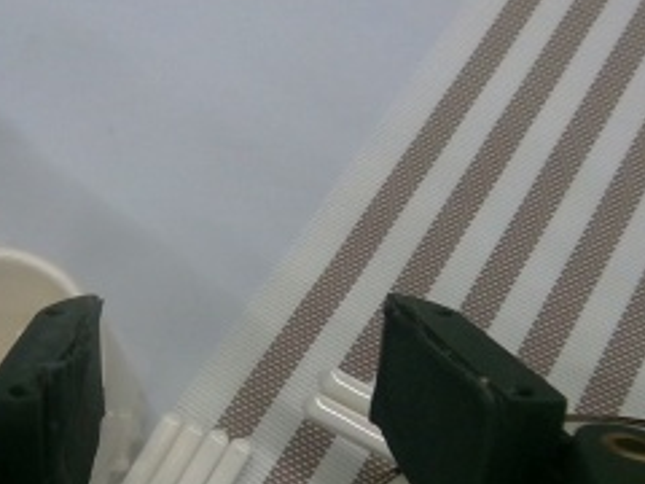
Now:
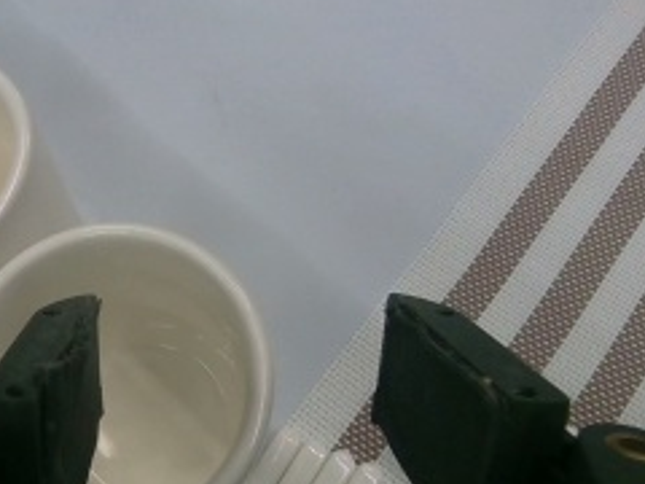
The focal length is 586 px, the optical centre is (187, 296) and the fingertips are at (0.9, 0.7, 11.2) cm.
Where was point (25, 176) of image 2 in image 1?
out of view
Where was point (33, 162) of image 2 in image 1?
out of view
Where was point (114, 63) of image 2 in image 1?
[18, 101]
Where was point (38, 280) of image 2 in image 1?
out of view
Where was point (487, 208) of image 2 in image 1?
[352, 202]
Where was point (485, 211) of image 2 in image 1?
[350, 205]
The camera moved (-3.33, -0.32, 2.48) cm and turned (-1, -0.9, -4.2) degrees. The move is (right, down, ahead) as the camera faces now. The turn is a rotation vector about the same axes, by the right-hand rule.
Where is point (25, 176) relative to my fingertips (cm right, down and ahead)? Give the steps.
In image 1: out of view, so can't triangulate
Depth by eye ≈ 12.6 cm
Right of the camera = (x - centre x) · depth / focal length = (25 - 187) · 12.6 / 586 = -3.5 cm
Down from the camera = (y - centre y) · depth / focal length = (176 - 296) · 12.6 / 586 = -2.6 cm
Offset = (right, down, depth) - fingertips = (-3.5, -2.6, 12.6) - (0.9, 0.7, 11.2) = (-4.4, -3.3, 1.4) cm
Between the fingers? no
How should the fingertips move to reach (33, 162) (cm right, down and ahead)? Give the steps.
In image 1: out of view, so can't triangulate
Depth by eye ≈ 12.9 cm
Right of the camera = (x - centre x) · depth / focal length = (33 - 187) · 12.9 / 586 = -3.4 cm
Down from the camera = (y - centre y) · depth / focal length = (162 - 296) · 12.9 / 586 = -2.9 cm
Offset = (right, down, depth) - fingertips = (-3.4, -2.9, 12.9) - (0.9, 0.7, 11.2) = (-4.3, -3.6, 1.7) cm
Between the fingers? no
